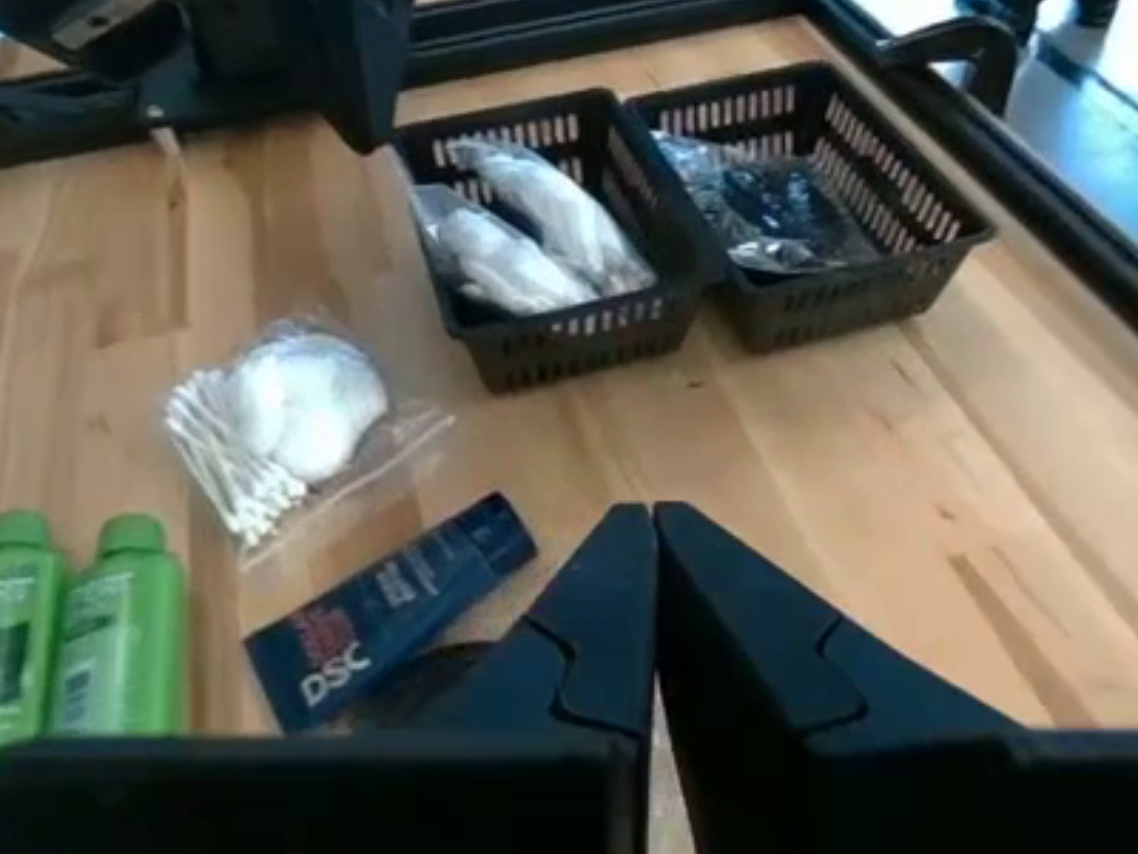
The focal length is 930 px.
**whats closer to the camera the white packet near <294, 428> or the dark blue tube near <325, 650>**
dark blue tube

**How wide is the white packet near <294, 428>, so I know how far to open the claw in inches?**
3

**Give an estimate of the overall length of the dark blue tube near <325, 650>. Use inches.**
4

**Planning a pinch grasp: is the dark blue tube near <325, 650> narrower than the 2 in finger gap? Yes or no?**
yes

